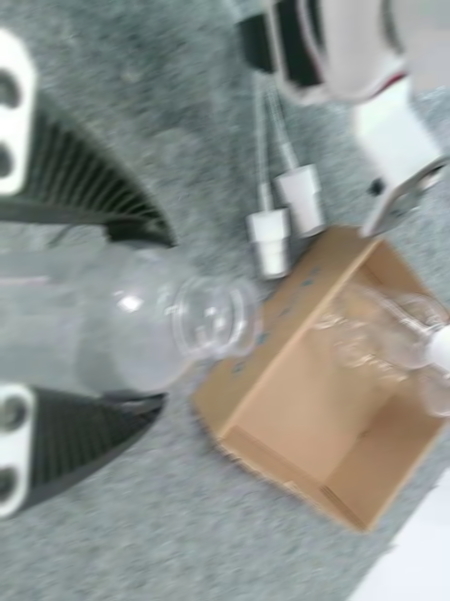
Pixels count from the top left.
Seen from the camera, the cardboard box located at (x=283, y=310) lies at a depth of 0.271 m.
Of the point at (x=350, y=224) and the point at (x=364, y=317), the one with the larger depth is the point at (x=350, y=224).
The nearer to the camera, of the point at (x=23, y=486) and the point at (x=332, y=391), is the point at (x=23, y=486).
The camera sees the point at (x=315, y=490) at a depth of 0.328 m.
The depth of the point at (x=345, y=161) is 0.300 m.
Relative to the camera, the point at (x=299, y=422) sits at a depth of 0.333 m.
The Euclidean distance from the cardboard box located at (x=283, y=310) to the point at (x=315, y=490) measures 0.154 m.
